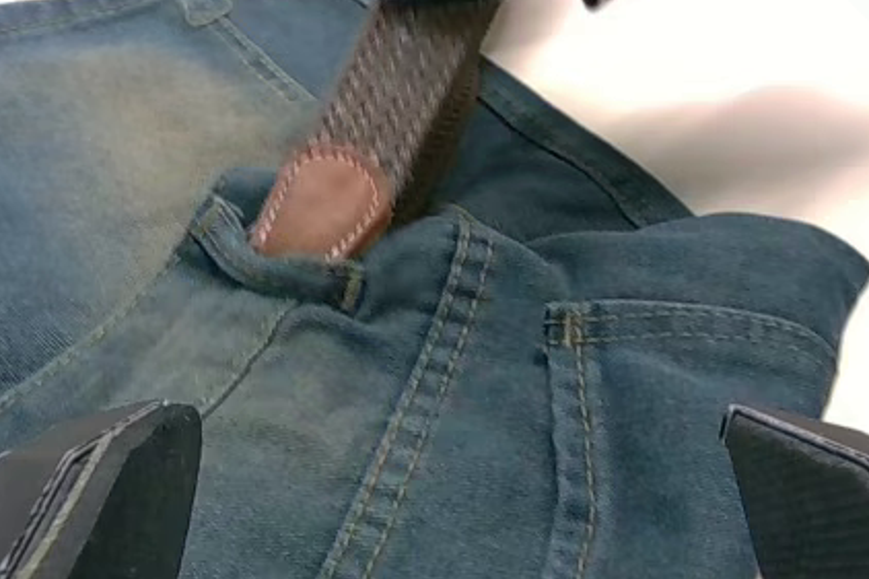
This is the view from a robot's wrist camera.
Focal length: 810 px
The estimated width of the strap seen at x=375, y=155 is 42 millimeters.
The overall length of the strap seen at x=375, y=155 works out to 86 millimeters.
